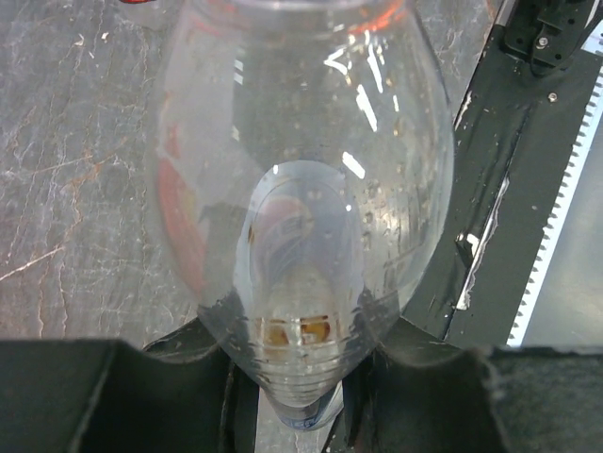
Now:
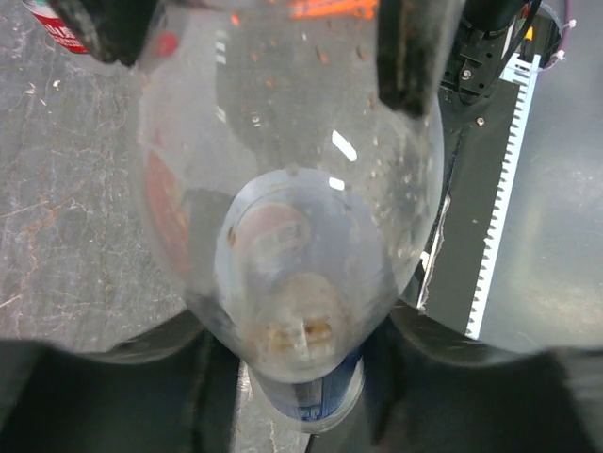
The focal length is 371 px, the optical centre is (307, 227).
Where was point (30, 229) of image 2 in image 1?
[74, 183]
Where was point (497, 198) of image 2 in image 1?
[563, 184]
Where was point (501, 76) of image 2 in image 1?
[583, 47]
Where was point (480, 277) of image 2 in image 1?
[533, 269]
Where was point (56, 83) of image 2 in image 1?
[104, 35]
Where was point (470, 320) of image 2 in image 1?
[518, 313]
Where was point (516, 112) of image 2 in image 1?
[596, 89]
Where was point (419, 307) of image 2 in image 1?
[464, 294]
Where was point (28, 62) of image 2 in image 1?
[78, 13]
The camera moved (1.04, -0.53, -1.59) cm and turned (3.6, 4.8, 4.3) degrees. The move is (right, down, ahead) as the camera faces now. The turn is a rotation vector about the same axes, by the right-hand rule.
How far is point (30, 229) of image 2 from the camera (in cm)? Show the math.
Match in image 1: (74, 183)
Lens distortion: small
Without the rotation = (74, 183) rotated by (-3.6, -4.8, -4.3) degrees = (27, 224)
Disparity in y = 224 - 229 = -5 px, too small to triangulate
Depth by eye ≈ 34.3 cm
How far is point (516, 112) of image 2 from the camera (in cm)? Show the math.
Match in image 1: (596, 89)
Lens distortion: small
Without the rotation = (596, 89) rotated by (-3.6, -4.8, -4.3) degrees = (534, 104)
Disparity in x = 534 - 516 = 18 px
Pixels from centre = 534 - 307 = 227 px
Depth = (focal length × move right - pixels from centre × move ahead) / disparity = (371 × 1.04 - 227 × (-1.59)) / 18 = (385.84 - (-360.93)) / 18 = 746.77 / 18 = 41.5 cm
